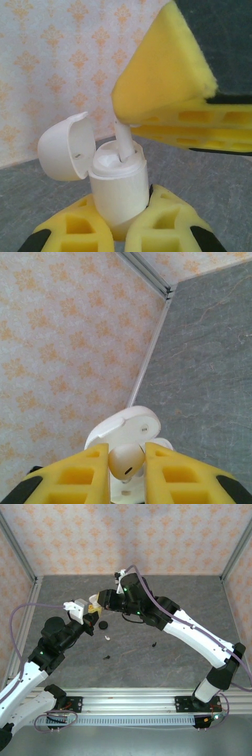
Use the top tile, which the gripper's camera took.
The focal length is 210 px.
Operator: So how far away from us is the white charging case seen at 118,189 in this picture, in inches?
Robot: 2.5 in.
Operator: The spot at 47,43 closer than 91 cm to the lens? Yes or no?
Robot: Yes.
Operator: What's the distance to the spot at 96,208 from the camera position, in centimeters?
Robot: 7.1 cm.
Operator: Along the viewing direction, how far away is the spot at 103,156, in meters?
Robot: 0.074 m.
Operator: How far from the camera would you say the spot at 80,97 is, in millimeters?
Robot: 648 mm.
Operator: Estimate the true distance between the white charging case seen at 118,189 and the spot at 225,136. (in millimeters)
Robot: 50 mm.
